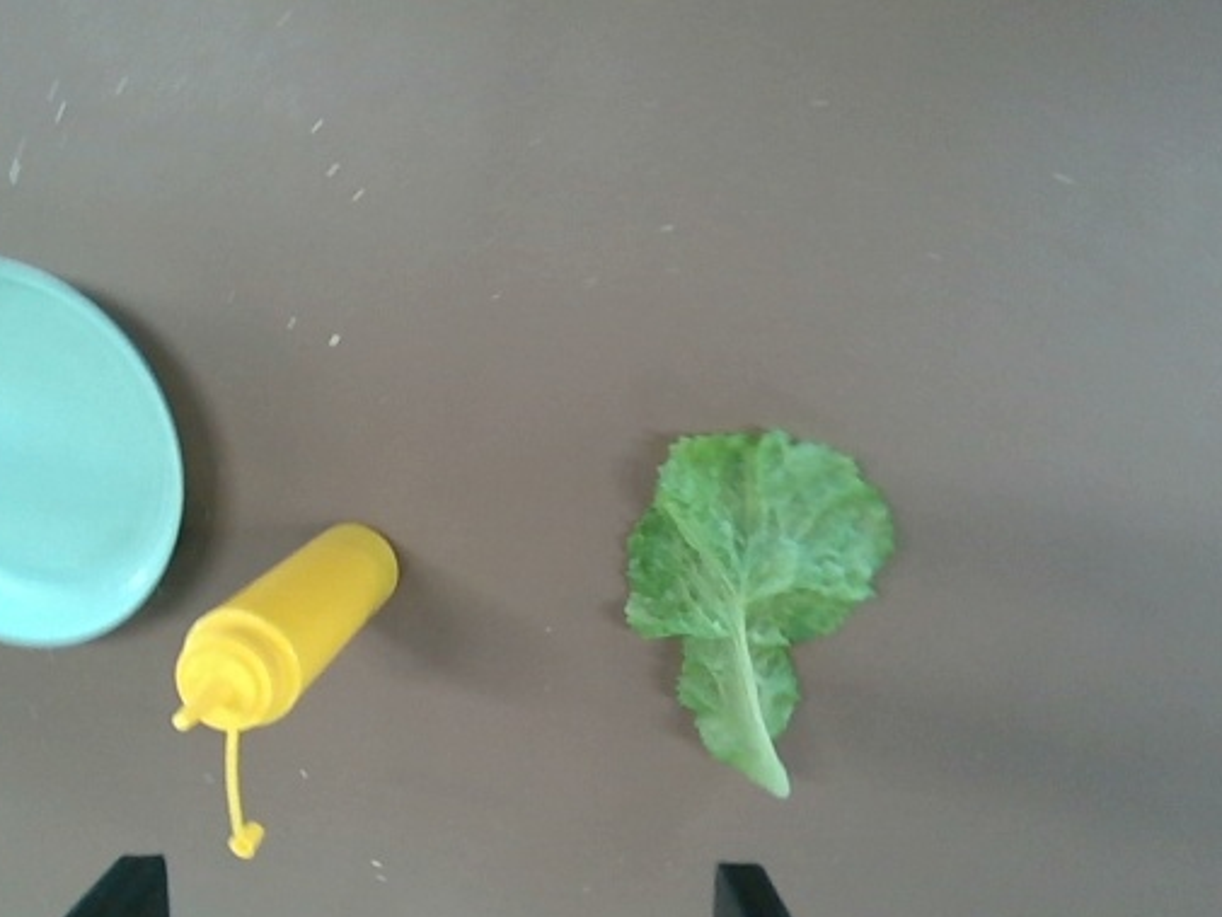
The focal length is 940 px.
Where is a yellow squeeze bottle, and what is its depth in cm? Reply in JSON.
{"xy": [255, 649], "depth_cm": 34.1}
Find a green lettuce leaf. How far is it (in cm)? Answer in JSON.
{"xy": [761, 540], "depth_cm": 42.6}
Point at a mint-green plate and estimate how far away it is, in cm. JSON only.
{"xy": [8, 460], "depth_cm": 50.3}
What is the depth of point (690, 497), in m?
0.421
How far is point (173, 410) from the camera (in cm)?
48.1
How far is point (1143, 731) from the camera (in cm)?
43.7
